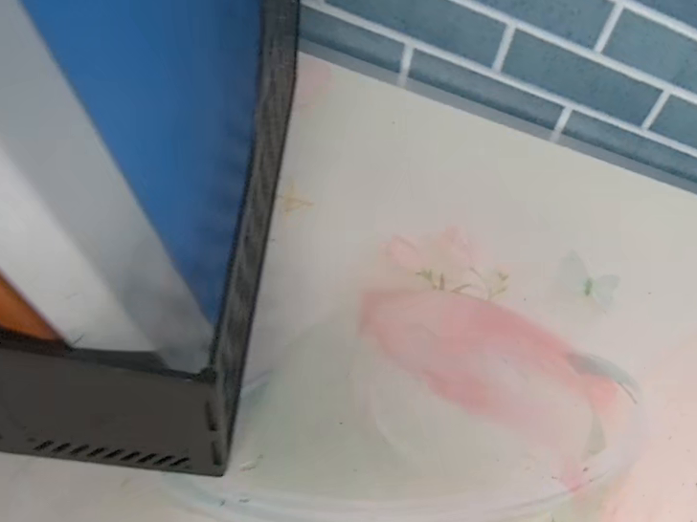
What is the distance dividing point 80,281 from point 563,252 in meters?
0.289

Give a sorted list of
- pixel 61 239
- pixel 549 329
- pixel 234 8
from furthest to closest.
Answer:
pixel 549 329 > pixel 234 8 > pixel 61 239

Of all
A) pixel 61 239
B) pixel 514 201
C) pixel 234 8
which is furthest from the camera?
pixel 514 201

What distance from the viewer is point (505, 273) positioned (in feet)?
1.332

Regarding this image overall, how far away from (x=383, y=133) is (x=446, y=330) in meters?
0.134

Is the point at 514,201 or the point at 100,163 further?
the point at 514,201

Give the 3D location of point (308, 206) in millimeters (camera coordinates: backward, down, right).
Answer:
(-410, -26, -18)

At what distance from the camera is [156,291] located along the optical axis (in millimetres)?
271

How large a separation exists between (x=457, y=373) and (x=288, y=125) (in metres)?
0.174

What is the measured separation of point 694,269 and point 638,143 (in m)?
0.104

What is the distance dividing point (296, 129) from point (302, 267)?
9.2 cm

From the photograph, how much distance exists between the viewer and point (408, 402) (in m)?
0.350

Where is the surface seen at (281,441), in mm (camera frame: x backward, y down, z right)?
(-331, 84, -32)

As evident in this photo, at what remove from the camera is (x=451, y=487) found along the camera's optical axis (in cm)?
32.5

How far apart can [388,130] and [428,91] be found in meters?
0.061

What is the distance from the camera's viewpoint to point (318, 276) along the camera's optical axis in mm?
385

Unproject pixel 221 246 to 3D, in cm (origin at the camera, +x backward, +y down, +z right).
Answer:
(-32.5, -0.3, -5.2)

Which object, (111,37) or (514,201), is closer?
(111,37)

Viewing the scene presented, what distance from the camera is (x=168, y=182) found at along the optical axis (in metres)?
0.281

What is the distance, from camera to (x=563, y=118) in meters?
0.486

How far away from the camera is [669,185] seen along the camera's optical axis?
473 millimetres

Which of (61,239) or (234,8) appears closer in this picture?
(61,239)

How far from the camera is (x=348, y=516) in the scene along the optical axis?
31.3cm
